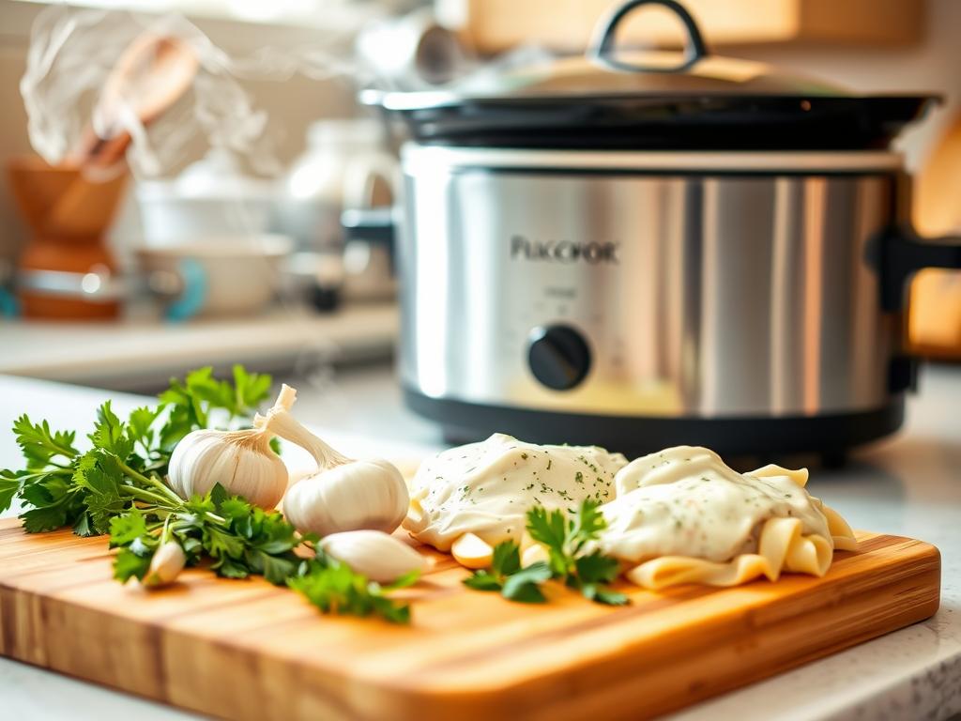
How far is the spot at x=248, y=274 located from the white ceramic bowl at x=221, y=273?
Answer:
0.03 metres.
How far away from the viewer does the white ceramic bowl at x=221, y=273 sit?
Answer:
2.15 metres.
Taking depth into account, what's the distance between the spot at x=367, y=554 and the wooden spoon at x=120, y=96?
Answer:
1.05 metres.
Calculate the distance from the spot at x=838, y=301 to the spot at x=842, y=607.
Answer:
0.44 metres.
